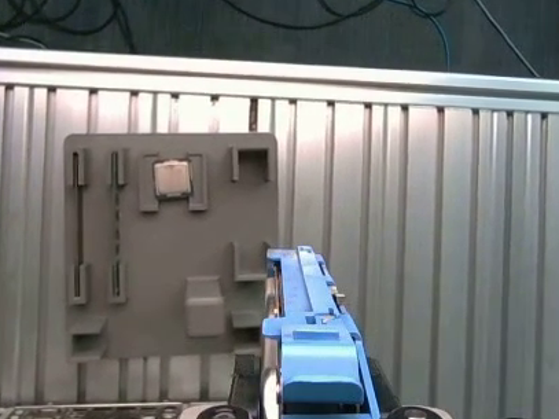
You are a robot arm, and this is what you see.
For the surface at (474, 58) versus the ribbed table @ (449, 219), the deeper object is the surface at (474, 58).
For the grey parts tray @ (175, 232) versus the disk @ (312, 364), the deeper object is the grey parts tray.
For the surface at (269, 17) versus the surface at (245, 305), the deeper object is the surface at (269, 17).
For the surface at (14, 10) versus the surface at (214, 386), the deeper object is the surface at (14, 10).
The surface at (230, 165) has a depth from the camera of twenty-one inches.
